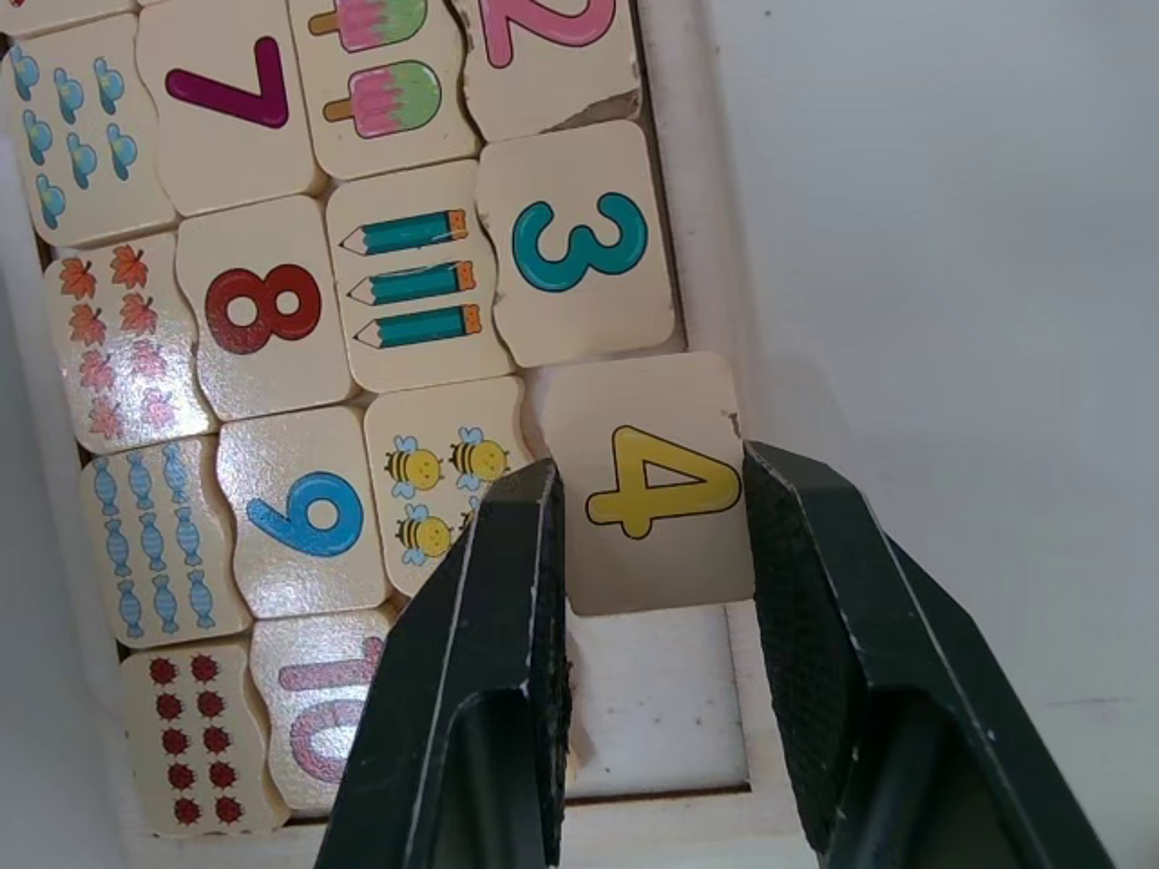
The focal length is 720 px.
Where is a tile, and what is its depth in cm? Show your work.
Location: (411, 254)
Endpoints: (398, 174), (434, 384)
Span in the image = sqrt((434 - 398)**2 + (384 - 174)**2) = 213 px
Physical span ~ 3.5 cm
Depth = focal length * physical span / span in the image = 720 * 3.5 / 213 = 11.8 cm
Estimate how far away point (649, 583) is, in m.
0.10
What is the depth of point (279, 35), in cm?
11.6
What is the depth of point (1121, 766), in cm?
11.5
